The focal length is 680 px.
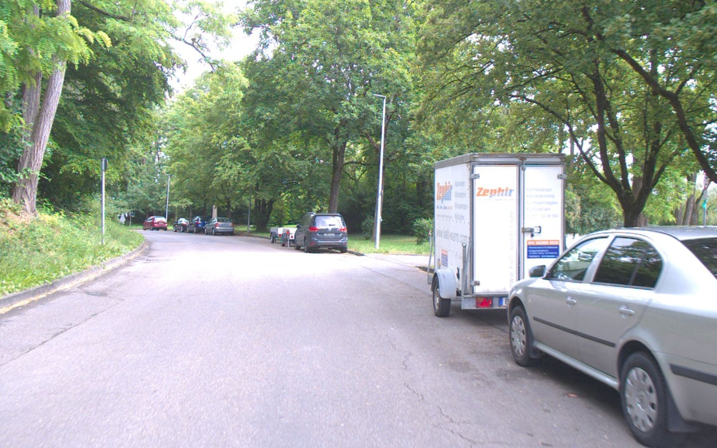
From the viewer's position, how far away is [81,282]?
47.3 feet

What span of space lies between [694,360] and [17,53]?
9139mm

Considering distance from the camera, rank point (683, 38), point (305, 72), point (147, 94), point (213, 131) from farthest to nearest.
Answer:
point (213, 131) → point (305, 72) → point (147, 94) → point (683, 38)

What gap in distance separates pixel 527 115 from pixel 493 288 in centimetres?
1023

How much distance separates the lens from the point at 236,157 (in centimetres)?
5293

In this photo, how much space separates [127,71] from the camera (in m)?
28.2

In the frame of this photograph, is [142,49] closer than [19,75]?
No

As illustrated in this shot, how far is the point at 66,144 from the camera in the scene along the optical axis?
24498 millimetres

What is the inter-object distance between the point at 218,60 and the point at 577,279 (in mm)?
20277

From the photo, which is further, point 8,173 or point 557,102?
point 8,173

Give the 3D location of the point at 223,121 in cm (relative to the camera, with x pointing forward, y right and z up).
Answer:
(5715, -1139, 825)

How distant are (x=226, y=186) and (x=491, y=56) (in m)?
51.4

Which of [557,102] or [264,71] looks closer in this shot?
[557,102]

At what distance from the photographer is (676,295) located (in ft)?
15.1

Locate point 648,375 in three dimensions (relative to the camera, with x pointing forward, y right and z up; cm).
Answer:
(480, 204, -101)

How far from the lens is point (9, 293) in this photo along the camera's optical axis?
35.4ft

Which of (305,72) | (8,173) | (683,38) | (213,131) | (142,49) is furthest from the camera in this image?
(213,131)

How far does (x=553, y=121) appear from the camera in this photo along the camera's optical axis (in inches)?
667

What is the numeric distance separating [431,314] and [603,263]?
200 inches

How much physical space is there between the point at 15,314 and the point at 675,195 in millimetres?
28676

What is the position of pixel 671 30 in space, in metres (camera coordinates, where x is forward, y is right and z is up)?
(7.61, 3.51, 2.08)

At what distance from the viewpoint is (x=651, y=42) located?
7896 mm

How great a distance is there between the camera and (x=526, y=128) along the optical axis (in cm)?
1865
